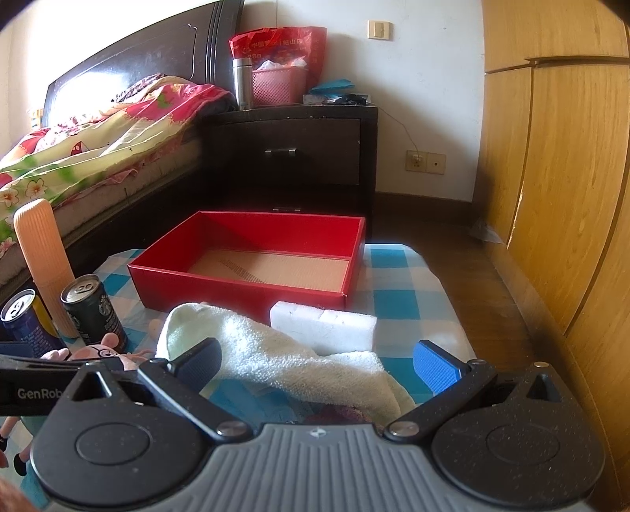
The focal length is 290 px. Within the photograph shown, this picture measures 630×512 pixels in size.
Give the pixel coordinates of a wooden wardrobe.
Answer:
(559, 158)

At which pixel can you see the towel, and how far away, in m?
(276,355), 0.170 m

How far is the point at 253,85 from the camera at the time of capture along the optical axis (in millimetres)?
793

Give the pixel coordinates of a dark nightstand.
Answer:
(291, 154)

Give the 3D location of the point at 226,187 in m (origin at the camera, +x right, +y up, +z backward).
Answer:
(-0.292, 0.273, -0.874)

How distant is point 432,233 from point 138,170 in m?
1.032

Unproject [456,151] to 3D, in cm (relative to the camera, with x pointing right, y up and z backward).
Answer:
(56.5, 49.7, -103.1)

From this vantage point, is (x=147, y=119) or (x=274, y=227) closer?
(x=274, y=227)

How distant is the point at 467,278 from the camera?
0.845 m

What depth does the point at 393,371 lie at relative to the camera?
266mm

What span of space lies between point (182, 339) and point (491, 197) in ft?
3.504

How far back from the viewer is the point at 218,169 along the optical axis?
0.842 metres

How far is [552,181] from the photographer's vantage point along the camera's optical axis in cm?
50.6

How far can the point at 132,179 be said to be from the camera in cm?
55.0

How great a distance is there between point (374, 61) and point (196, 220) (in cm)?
96.1

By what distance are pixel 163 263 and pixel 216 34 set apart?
1.028 metres

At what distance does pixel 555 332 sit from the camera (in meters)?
0.484

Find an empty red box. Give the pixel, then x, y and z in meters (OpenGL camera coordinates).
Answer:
(252,268), at (-0.096, 0.007, -0.420)

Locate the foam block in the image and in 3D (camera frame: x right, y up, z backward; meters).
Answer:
(323, 323), at (0.004, -0.042, -0.244)

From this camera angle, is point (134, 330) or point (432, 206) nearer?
point (134, 330)

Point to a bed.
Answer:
(91, 150)

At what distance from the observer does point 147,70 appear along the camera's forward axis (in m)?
0.906

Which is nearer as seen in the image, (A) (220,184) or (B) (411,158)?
(A) (220,184)
